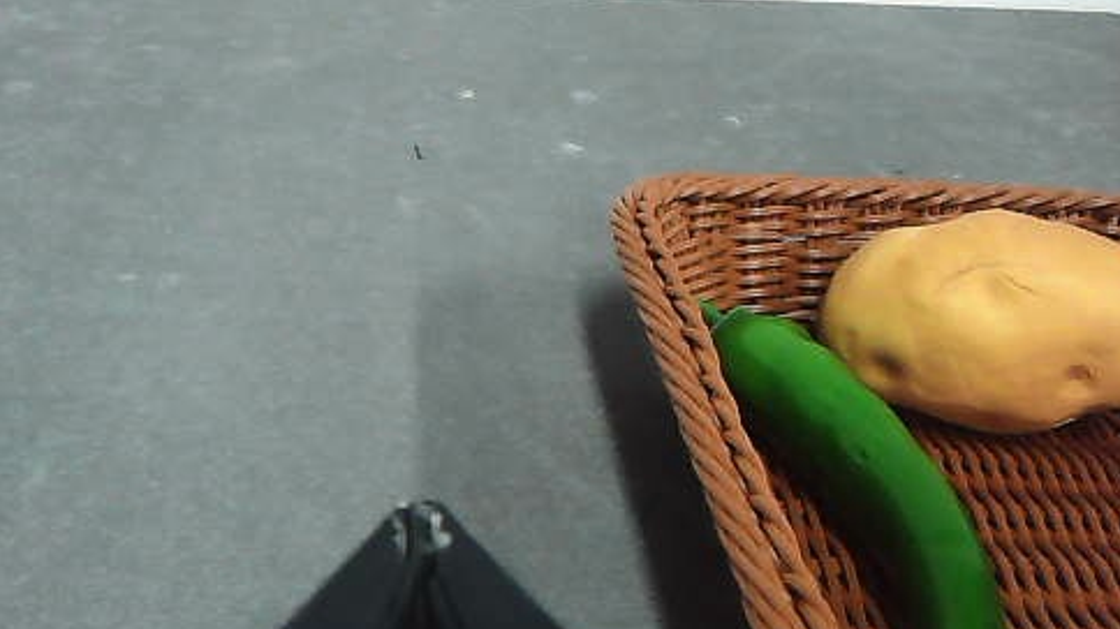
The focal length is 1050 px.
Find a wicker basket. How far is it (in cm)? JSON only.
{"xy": [760, 243], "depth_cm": 36.2}
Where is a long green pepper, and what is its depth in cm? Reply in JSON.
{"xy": [889, 500], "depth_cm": 26.5}
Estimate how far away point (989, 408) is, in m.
0.303
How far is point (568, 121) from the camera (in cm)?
55.8
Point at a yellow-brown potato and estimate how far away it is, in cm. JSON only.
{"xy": [991, 320], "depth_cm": 29.5}
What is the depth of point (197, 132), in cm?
52.3
